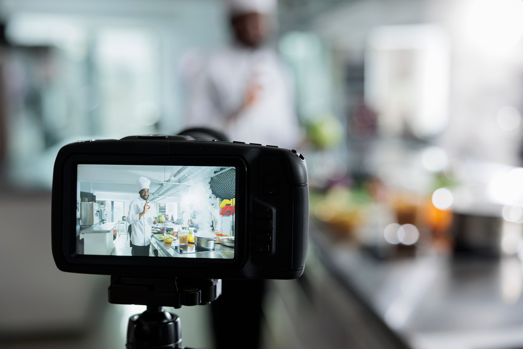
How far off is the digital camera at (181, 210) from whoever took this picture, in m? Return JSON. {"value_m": 0.470}
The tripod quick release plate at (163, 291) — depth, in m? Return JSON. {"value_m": 0.482}
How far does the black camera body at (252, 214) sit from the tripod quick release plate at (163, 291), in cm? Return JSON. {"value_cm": 8.5}
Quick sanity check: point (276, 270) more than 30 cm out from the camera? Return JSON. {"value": true}
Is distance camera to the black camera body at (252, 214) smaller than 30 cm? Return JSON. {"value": false}
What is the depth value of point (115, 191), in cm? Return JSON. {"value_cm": 47.0}
